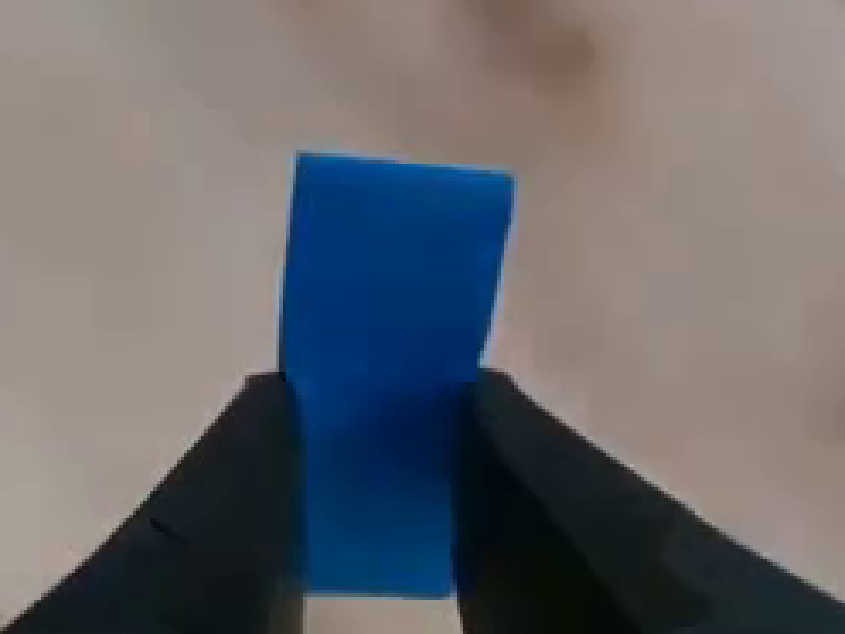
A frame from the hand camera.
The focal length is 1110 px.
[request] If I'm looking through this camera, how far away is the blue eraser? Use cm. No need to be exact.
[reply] 10 cm
